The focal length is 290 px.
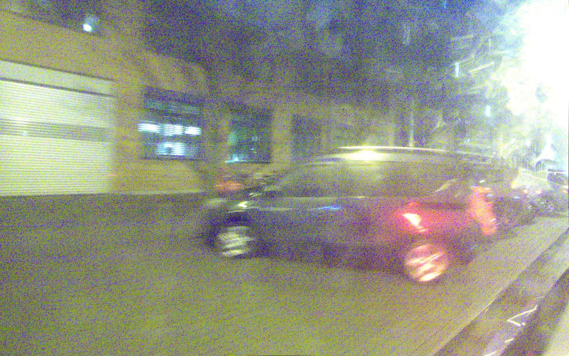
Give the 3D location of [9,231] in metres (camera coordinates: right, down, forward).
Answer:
(-4.87, 0.99, 5.29)

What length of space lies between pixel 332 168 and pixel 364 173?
478mm

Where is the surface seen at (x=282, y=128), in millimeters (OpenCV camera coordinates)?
(103, -2239, 14754)

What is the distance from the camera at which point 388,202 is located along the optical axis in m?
4.14

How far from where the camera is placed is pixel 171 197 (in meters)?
9.86

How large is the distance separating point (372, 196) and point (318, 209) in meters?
0.79

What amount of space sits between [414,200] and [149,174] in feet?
30.9

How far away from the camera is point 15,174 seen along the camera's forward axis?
853cm

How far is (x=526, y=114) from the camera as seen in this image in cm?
4735

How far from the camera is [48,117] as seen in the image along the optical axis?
8.95 metres

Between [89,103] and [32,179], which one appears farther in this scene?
[89,103]

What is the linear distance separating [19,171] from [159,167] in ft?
12.8

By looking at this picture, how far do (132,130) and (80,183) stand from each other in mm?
2335

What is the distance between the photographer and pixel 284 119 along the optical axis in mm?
14836

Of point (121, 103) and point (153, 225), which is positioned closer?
point (153, 225)

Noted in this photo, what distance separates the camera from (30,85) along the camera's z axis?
8.63 meters

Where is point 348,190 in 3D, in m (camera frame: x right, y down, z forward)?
(0.98, 0.22, 4.27)

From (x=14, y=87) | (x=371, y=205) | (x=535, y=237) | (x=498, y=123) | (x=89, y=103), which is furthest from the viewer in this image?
(x=498, y=123)

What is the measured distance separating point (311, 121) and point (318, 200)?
12.3 m

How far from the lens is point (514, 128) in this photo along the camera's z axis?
1708 inches

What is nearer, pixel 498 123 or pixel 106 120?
pixel 106 120

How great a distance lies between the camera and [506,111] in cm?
4238

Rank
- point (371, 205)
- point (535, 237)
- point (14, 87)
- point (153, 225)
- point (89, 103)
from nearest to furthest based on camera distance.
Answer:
point (371, 205) → point (153, 225) → point (535, 237) → point (14, 87) → point (89, 103)
